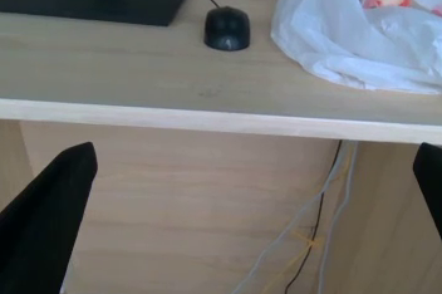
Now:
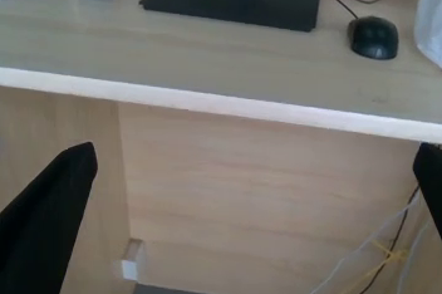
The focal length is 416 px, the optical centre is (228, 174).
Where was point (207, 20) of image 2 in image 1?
[59, 20]
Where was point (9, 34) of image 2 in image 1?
out of view
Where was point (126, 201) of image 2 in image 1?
hidden
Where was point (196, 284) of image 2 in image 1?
[128, 290]
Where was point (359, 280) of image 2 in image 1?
[288, 269]
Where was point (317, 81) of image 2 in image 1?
[151, 77]
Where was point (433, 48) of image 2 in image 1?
[283, 36]
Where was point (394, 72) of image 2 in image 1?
[245, 63]
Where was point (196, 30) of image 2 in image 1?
[41, 31]
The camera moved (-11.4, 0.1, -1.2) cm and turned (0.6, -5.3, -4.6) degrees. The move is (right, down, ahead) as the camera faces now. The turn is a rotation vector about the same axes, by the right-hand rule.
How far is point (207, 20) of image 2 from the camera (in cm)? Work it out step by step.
Match in image 1: (59, 20)
Lens distortion: small
With the camera's turn undone = (59, 20) rotated by (-0.6, 5.3, 4.6) degrees = (115, 19)
Disparity in x = 115 − 207 = -92 px
Pixels from centre = 115 − 228 = -113 px
Depth = (focal length × move right − pixels from centre × move ahead) ÷ disparity = (416 × (-11.4) − (-113) × (-1.2)) ÷ (-92) = (-4742.4 − 135.6) ÷ (-92) = -4878 ÷ (-92) = 53.0 cm
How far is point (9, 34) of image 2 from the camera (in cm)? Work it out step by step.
Match in image 1: out of view, so can't triangulate
Depth by eye ≈ 44.1 cm
